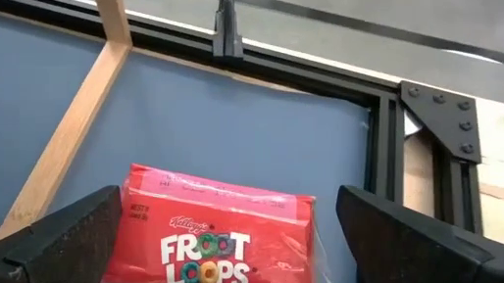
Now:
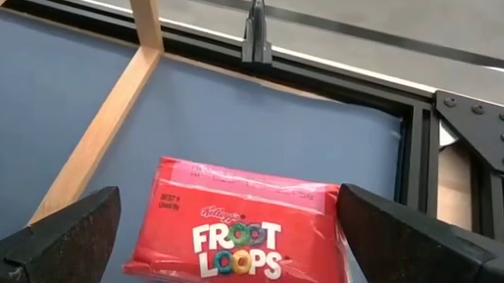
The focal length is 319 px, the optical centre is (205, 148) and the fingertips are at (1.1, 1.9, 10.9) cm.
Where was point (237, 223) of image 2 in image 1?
[205, 234]
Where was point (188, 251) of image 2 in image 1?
[156, 262]
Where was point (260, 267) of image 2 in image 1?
[227, 279]
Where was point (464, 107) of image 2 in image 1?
[426, 96]
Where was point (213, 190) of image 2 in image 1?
[182, 200]
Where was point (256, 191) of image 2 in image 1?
[226, 200]
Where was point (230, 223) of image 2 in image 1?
[199, 234]
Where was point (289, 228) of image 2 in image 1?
[259, 239]
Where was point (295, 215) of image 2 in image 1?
[265, 225]
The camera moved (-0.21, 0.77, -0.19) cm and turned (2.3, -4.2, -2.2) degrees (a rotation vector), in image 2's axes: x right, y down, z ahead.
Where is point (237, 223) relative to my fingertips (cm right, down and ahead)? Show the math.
In image 1: (205, 234)
Lens distortion: small
Without the rotation = (205, 234) rotated by (-2.3, 4.2, 2.2) degrees = (225, 249)
Shift in y = 249 - 223 = 26 px
Pixels from centre = 249 - 148 = 101 px
Depth = (focal length * move down - pixels from centre * move ahead) / shift = (319 * 0.77 - 101 * (-0.19)) / 26 = (245.63 - (-19.19)) / 26 = 264.82 / 26 = 10.2 cm
Right of the camera = (x - centre x) * depth / focal length = (237 - 205) * 10.2 / 319 = 1.0 cm
Down from the camera = (y - centre y) * depth / focal length = (223 - 148) * 10.2 / 319 = 2.4 cm
From the fingertips = (right, down, depth) - fingertips = (1.0, 2.4, 10.2) - (1.1, 1.9, 10.9) = (-0.1, 0.5, -0.7) cm
Would the fingertips close on that exact spot? yes
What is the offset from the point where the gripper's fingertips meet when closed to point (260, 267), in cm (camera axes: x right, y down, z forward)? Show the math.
In image 1: (227, 279)
Lens distortion: small
Without the rotation = (227, 279) rotated by (-2.3, 4.2, 2.2) degrees = (246, 296)
Shift in y = 296 - 267 = 29 px
Pixels from centre = 296 - 148 = 148 px
Depth = (focal length * move down - pixels from centre * move ahead) / shift = (319 * 0.77 - 148 * (-0.19)) / 29 = (245.63 - (-28.12)) / 29 = 273.75 / 29 = 9.4 cm
Right of the camera = (x - centre x) * depth / focal length = (260 - 205) * 9.4 / 319 = 1.6 cm
Down from the camera = (y - centre y) * depth / focal length = (267 - 148) * 9.4 / 319 = 3.5 cm
From the fingertips = (right, down, depth) - fingertips = (1.6, 3.5, 9.4) - (1.1, 1.9, 10.9) = (0.5, 1.6, -1.5) cm
Would the fingertips close on that exact spot? maybe
